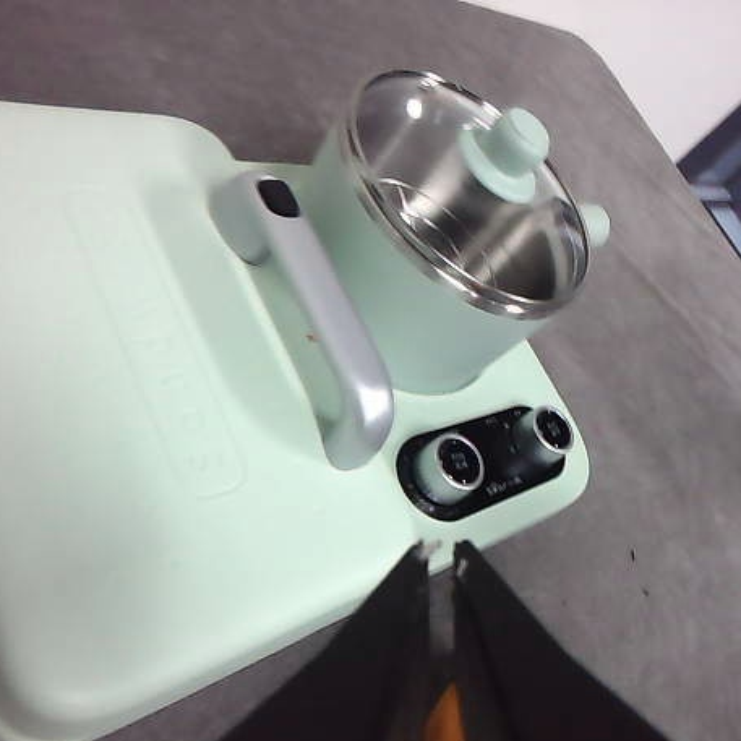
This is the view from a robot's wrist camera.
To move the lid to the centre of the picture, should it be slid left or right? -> left
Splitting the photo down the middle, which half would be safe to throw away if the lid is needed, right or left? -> left
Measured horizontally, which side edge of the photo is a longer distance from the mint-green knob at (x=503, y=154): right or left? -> left
